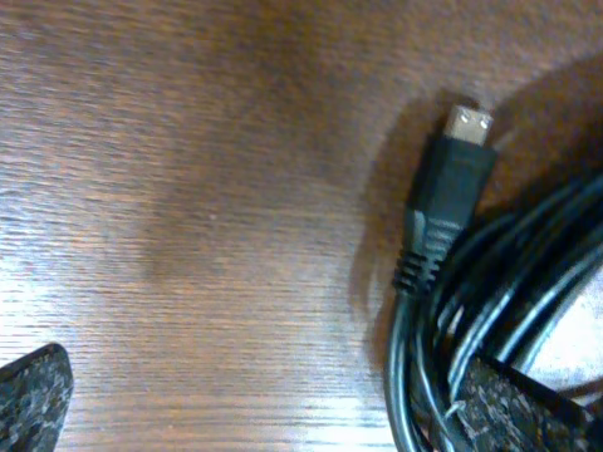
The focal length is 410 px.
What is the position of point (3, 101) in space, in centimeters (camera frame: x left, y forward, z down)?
(6.7, 8.7, -2.8)

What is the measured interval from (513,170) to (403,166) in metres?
0.029

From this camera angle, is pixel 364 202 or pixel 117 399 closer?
pixel 364 202

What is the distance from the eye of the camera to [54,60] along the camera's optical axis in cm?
8.5

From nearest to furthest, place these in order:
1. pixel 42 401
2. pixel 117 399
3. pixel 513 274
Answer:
pixel 42 401 → pixel 513 274 → pixel 117 399

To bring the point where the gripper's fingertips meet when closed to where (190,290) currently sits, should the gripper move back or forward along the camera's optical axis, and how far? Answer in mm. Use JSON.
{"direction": "forward", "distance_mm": 18}

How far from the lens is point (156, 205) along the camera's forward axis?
0.332 feet

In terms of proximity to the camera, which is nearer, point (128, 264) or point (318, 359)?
point (128, 264)

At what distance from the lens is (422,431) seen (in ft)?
0.423

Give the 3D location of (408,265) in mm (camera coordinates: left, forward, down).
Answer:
(-27, 104, 10)

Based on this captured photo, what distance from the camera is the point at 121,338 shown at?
11.7 cm

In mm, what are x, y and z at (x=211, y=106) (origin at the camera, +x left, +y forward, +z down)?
(21, 93, -28)

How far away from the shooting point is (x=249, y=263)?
0.111 m

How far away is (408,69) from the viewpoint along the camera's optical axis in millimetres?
94

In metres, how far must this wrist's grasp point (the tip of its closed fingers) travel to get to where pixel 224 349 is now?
0.033

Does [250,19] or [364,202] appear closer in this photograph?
[250,19]

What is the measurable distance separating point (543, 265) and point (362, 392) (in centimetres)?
6.9

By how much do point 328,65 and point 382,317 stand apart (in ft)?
0.241

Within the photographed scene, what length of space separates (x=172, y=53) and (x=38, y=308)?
80 millimetres

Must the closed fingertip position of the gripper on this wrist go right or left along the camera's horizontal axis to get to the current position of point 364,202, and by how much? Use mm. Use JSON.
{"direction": "right", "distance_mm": 24}

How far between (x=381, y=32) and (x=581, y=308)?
10.4cm

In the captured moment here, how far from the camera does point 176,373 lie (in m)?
0.126

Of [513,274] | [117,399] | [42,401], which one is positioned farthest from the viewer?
[117,399]

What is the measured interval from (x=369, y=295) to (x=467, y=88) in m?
0.060

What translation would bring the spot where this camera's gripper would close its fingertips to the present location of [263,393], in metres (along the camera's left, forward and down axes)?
(0.005, 0.038, 0.021)

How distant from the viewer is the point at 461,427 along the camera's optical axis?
117 mm

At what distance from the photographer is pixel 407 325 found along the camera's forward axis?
109 millimetres
